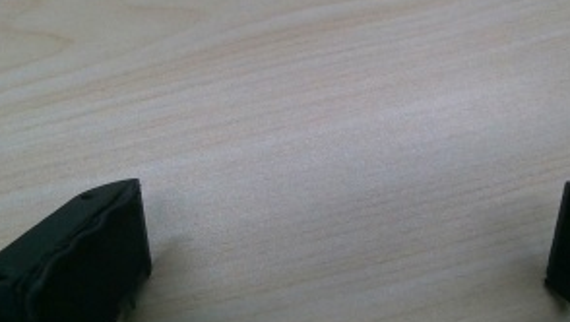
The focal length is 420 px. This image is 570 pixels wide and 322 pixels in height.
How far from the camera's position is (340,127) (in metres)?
0.14

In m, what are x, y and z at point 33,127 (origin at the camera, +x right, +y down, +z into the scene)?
(-0.082, -0.011, 0.143)

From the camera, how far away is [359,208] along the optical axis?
12.9cm

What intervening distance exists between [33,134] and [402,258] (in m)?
0.12

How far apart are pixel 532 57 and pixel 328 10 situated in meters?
0.08

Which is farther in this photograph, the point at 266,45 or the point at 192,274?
the point at 266,45

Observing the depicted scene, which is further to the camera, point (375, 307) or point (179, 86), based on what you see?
point (179, 86)

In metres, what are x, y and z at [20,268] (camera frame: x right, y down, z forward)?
(-0.038, 0.016, 0.063)

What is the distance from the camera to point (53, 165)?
138 mm

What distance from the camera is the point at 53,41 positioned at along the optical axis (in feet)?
0.51

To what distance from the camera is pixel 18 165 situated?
0.453 feet

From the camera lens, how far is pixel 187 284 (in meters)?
0.12

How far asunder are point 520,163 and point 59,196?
0.15m

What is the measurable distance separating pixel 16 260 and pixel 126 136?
0.08 m

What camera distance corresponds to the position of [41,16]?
0.16 metres

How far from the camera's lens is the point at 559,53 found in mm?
150

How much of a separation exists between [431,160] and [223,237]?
0.07 metres

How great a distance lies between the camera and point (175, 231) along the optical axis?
129mm

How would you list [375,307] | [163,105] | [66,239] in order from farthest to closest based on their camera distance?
[163,105] → [375,307] → [66,239]

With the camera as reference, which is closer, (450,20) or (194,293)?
(194,293)

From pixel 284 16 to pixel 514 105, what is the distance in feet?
0.29

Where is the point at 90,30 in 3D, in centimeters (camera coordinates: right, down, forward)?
(-7.0, -4.7, 15.8)

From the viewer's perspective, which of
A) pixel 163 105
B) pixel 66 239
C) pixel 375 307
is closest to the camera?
pixel 66 239
